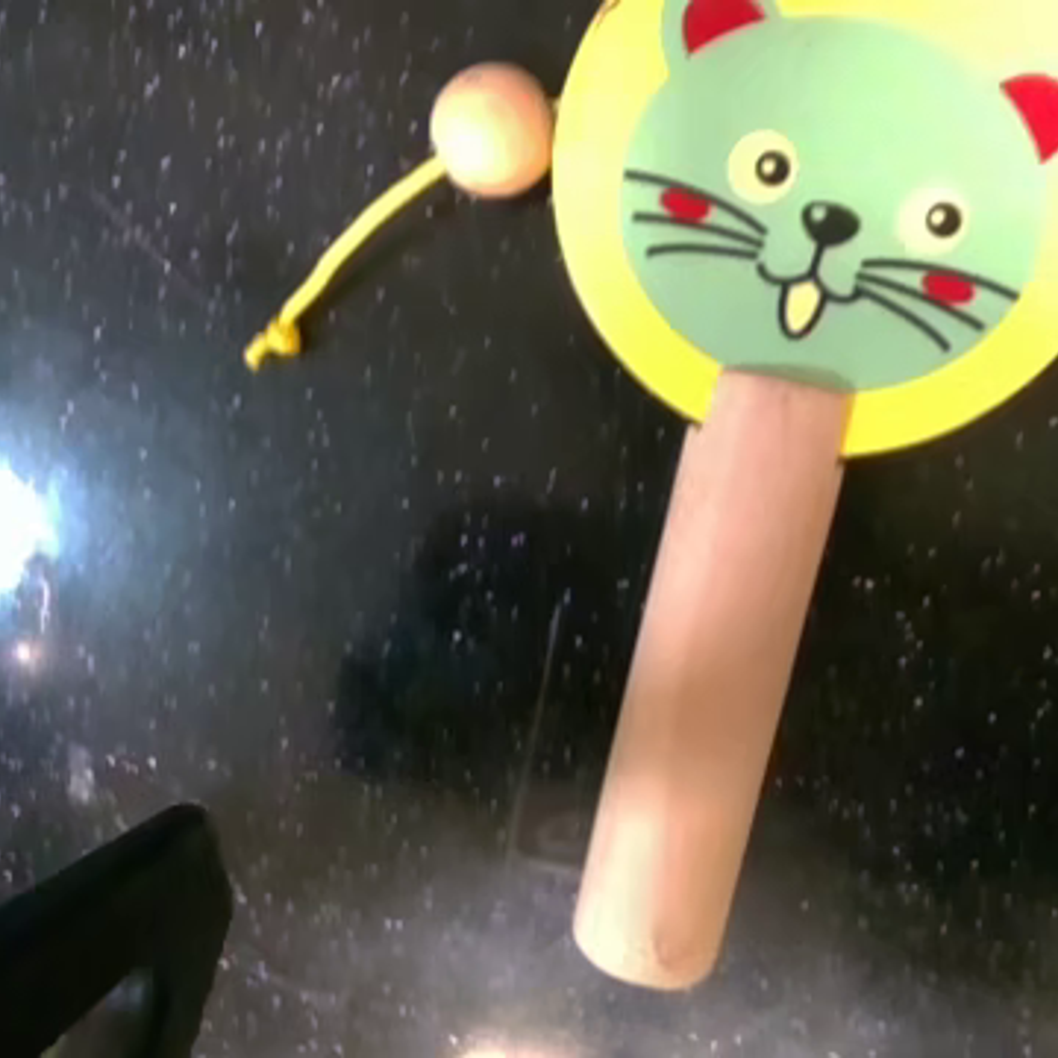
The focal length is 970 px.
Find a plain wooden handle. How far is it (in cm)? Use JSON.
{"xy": [695, 677], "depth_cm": 8.5}
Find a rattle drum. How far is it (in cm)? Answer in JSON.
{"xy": [815, 265], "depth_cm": 8.1}
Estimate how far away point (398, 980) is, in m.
0.115
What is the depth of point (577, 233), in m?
0.083
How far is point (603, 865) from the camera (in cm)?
9.0
